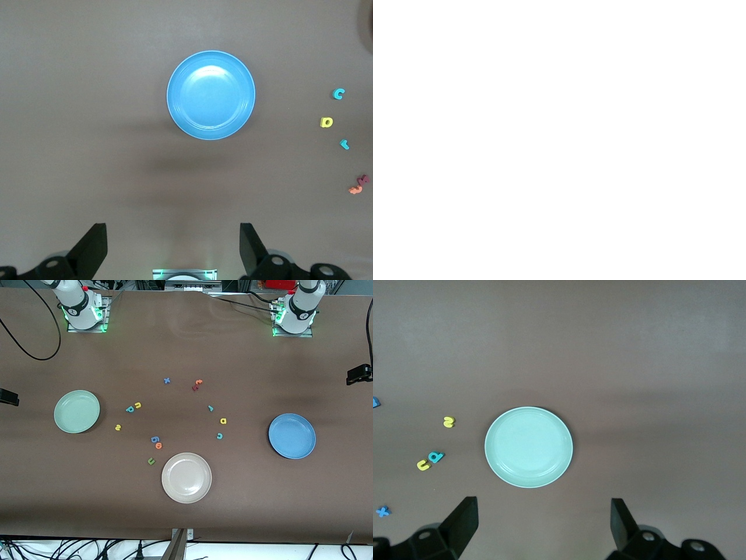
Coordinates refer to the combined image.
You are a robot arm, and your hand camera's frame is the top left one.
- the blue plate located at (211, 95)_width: 19.8cm
